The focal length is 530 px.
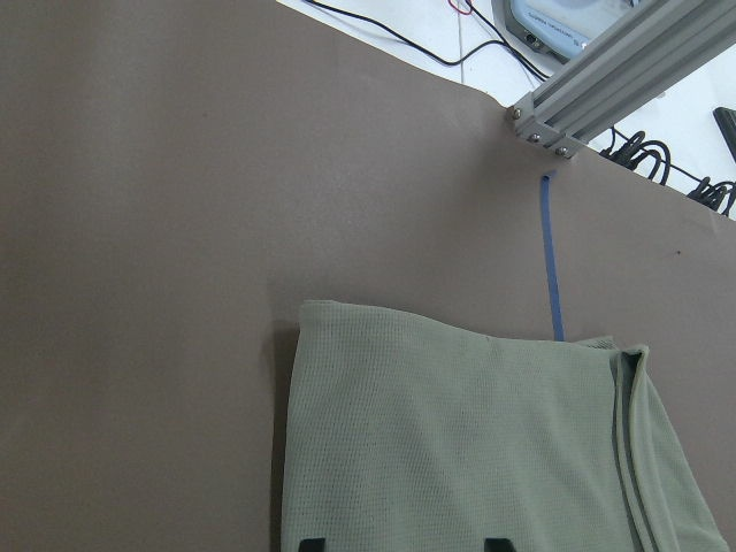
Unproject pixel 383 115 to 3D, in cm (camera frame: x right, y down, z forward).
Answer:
(1.1, -11.8, 38.6)

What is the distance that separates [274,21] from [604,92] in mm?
247

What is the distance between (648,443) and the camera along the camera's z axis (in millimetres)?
402

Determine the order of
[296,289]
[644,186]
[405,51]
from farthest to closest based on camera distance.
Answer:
[405,51]
[644,186]
[296,289]

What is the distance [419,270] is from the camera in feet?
1.158

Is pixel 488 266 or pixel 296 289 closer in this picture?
pixel 296 289

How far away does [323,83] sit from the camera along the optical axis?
368mm

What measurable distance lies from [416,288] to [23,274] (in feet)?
0.705

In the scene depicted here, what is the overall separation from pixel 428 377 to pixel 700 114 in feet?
2.942

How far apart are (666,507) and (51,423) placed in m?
0.397

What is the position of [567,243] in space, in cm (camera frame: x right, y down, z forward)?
(16.4, -3.0, 44.3)

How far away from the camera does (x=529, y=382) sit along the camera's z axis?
1.191ft

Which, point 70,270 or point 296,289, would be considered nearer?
point 70,270

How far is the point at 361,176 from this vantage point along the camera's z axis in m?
0.355

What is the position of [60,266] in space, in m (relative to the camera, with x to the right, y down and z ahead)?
(-0.142, -0.006, 0.245)

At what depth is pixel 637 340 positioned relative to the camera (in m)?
0.445

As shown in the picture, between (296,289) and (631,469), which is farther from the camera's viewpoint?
(631,469)

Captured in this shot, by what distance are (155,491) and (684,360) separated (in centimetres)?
44.0

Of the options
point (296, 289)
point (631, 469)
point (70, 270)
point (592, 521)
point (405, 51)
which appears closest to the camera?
point (70, 270)

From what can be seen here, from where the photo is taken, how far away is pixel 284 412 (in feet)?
0.901

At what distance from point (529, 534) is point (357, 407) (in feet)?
0.441

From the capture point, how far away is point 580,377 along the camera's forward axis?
39.0cm

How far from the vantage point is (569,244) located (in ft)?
1.456
